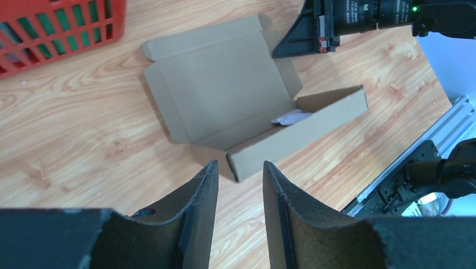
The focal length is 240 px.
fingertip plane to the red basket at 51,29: 155 mm
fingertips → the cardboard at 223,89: 253 mm
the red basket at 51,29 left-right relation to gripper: Left
